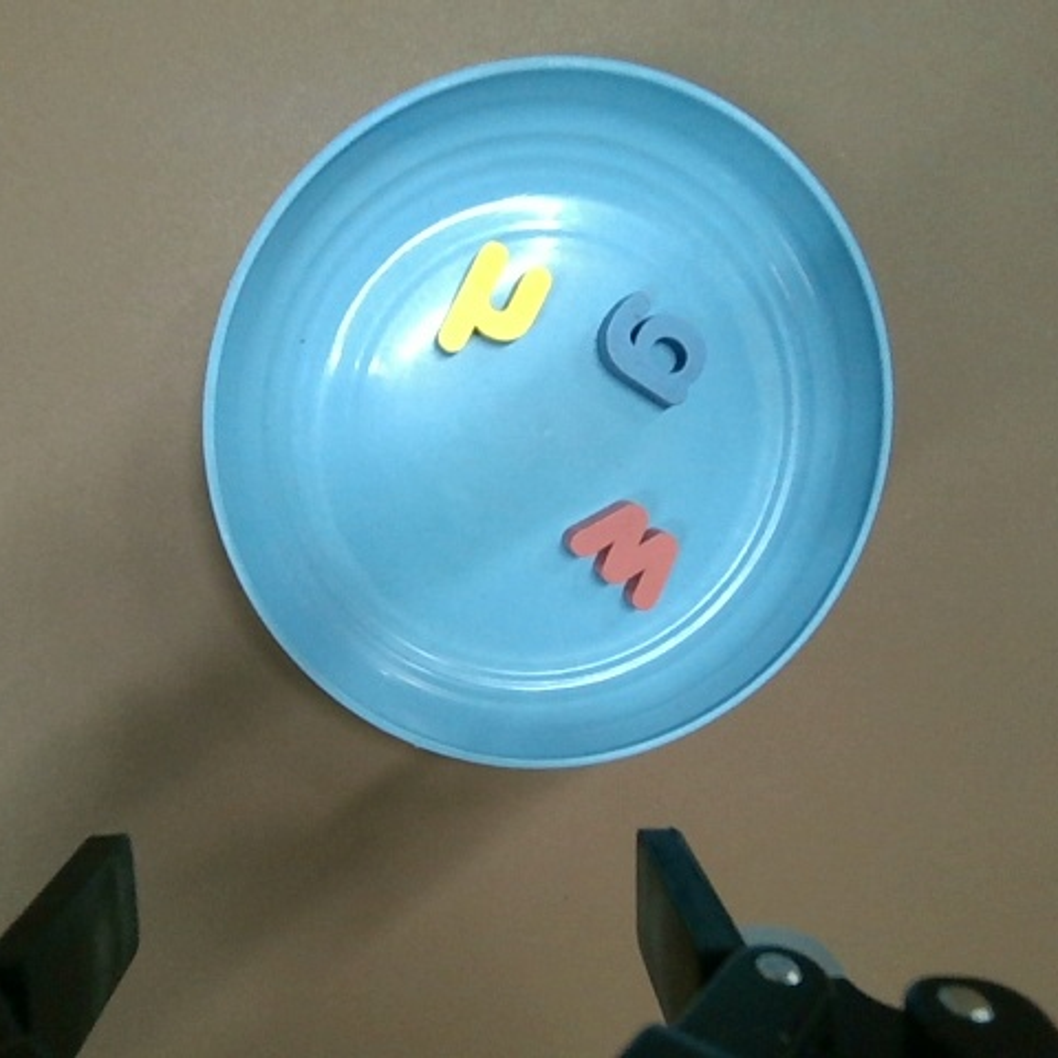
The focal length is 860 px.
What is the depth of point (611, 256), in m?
0.250
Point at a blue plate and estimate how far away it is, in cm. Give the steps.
Position in the image: (263, 552)
Endpoints: (547, 60), (547, 768)
Size in the image = 768 − 60 = 708 px
Actual size ≈ 19.6 cm
Distance from the camera = focal length × actual size / size in the image = 860 × 19.6 / 708 = 23.8 cm
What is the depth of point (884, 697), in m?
0.293
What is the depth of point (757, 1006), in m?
0.097
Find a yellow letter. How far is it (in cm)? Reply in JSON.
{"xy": [494, 300], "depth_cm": 24.6}
